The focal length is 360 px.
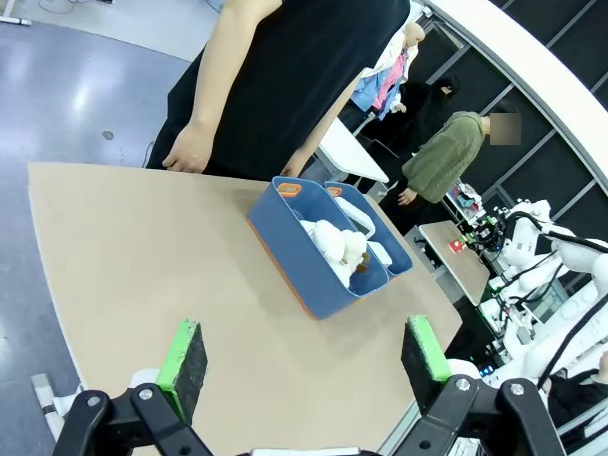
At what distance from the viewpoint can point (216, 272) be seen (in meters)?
0.542

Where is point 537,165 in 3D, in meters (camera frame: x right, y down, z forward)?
(2.895, -0.781, 3.812)

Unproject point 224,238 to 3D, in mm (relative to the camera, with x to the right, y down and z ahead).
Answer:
(-135, 18, 606)

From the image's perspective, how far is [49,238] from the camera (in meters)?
0.367

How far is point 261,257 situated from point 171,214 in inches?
7.09

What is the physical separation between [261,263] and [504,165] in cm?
437.5

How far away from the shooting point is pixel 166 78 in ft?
8.707

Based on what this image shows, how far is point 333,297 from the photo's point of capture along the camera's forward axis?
1.961 ft

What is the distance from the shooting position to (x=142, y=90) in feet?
7.588

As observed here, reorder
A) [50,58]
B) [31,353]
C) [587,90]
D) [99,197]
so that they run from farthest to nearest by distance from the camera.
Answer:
[587,90], [50,58], [31,353], [99,197]

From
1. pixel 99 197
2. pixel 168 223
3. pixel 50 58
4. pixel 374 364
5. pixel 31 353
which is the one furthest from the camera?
pixel 50 58

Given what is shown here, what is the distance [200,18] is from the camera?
14.300ft

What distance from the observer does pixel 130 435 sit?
0.090 m

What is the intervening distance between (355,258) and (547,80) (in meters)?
4.539

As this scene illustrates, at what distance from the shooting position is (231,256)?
1.935 feet

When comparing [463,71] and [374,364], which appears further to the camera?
[463,71]

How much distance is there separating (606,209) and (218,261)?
4705 mm

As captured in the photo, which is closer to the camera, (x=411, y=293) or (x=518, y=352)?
(x=411, y=293)

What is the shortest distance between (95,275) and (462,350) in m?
2.140

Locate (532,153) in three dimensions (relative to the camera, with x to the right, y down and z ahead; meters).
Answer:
(2.839, -0.931, 3.828)

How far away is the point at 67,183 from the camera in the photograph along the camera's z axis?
0.435m

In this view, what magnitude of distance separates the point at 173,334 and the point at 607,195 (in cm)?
477.4

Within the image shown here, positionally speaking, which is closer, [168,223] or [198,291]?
[198,291]
